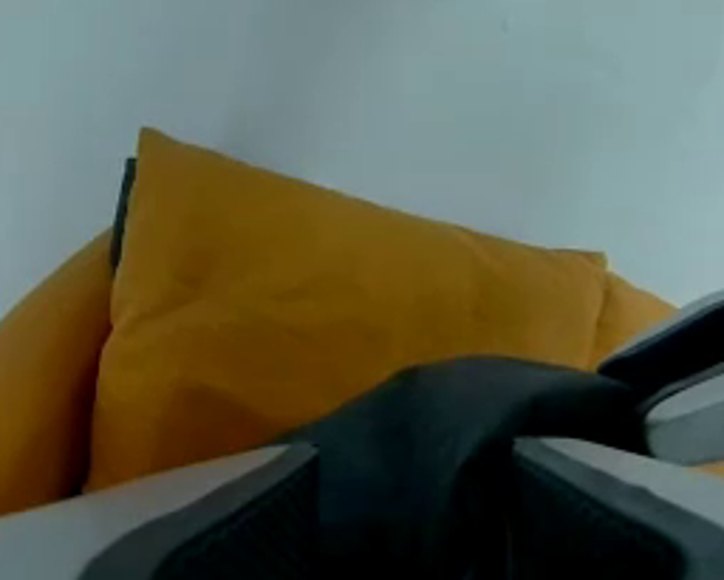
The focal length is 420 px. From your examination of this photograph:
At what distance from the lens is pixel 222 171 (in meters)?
0.380

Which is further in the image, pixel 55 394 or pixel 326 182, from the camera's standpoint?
pixel 326 182

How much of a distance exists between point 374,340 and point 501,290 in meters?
0.134

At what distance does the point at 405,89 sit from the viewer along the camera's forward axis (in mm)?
444

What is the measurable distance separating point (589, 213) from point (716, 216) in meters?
0.230

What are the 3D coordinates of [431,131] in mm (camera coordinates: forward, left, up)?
(469, -79, 185)

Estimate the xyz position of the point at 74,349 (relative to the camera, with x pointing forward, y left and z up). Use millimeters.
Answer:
(379, 276, -62)

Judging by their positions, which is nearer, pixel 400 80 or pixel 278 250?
pixel 278 250

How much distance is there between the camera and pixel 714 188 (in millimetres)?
487

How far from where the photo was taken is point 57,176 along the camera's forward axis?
503mm

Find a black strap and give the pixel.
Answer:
(442, 465)

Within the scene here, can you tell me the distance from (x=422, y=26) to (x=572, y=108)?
0.207 metres

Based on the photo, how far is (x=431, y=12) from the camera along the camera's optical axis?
0.400m

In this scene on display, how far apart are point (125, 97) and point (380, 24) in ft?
1.028

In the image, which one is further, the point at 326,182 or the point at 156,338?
the point at 326,182

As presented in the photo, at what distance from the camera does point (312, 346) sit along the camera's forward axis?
1.204 feet

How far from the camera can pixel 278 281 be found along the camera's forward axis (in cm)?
36.5

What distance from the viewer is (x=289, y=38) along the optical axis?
41.8 centimetres
